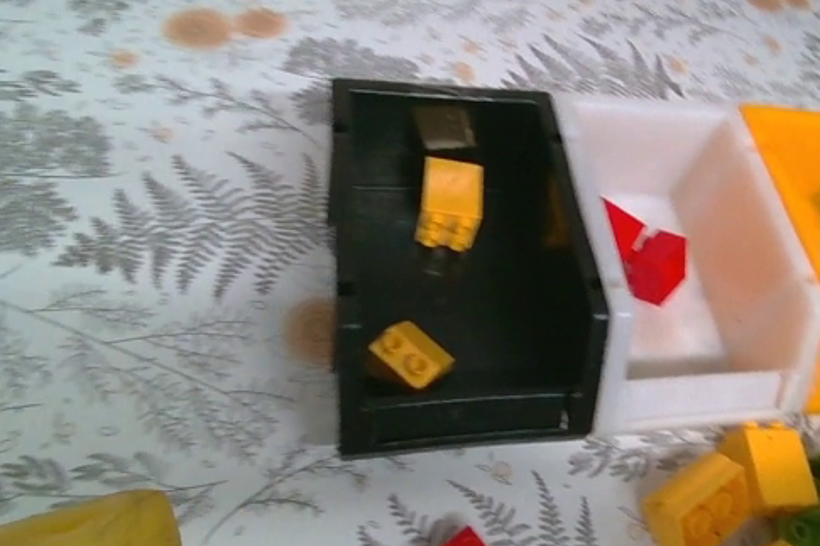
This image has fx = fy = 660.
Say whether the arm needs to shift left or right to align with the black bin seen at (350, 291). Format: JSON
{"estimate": "left"}
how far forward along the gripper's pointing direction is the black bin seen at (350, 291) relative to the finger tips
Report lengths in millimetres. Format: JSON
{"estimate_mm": 173}
